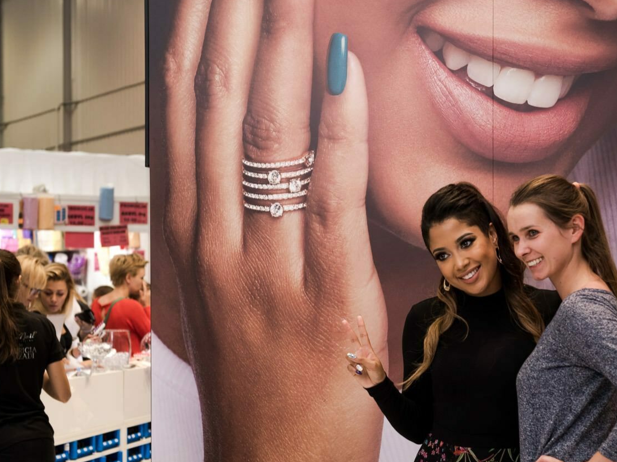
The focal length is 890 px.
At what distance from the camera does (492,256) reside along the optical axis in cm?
213

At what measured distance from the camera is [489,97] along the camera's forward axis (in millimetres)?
2794

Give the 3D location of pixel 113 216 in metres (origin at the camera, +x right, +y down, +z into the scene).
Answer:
(-1.83, -0.13, 8.38)

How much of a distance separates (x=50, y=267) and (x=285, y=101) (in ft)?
8.61

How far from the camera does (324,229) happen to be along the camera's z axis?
3.00 metres

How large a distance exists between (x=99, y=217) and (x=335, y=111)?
5.73m

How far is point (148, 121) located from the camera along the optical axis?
10.8 feet

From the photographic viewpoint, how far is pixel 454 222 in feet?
6.86

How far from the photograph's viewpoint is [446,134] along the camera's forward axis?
284 cm

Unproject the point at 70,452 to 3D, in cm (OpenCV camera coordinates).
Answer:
(-124, 116, 461)

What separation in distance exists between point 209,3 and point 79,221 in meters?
5.04

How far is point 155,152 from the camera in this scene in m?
3.27

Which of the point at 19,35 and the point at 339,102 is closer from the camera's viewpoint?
the point at 339,102

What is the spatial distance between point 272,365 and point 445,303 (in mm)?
1027

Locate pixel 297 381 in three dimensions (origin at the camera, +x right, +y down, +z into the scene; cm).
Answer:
(-4, 51, 303)

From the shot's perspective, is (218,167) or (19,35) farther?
(19,35)

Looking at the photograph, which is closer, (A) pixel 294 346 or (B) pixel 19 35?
(A) pixel 294 346

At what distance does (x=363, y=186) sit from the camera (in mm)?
2947

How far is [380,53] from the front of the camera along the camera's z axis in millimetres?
2944

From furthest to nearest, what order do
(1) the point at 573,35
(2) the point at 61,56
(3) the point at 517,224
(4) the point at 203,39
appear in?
(2) the point at 61,56 → (4) the point at 203,39 → (1) the point at 573,35 → (3) the point at 517,224

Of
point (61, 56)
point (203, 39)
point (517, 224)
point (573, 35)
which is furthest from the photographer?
point (61, 56)

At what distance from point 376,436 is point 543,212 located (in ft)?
4.24

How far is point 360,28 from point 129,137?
38.0ft
